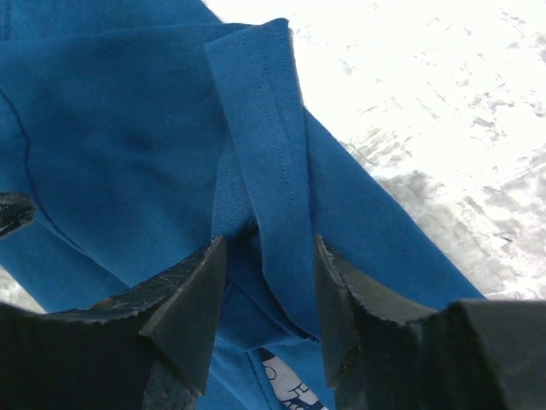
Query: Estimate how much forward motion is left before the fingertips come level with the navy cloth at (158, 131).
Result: 5.6 cm.
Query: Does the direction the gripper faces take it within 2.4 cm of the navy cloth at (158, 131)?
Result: no
